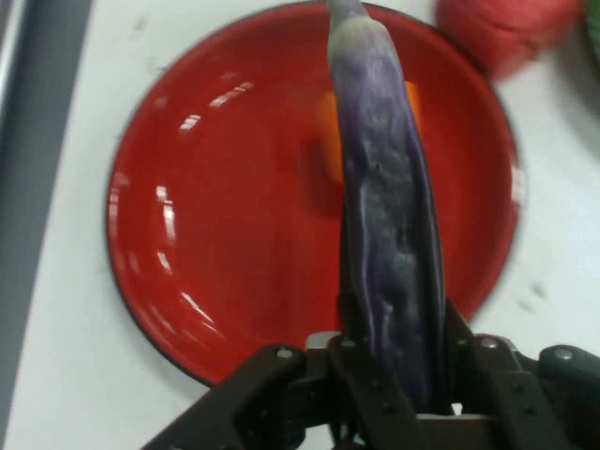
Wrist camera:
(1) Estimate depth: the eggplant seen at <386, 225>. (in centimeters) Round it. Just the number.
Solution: 16
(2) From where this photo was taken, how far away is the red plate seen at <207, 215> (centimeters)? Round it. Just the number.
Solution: 37
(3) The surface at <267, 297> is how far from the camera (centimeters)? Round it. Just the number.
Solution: 35
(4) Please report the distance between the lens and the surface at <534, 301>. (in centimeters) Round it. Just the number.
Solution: 33
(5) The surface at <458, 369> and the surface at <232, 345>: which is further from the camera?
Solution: surface at <232, 345>
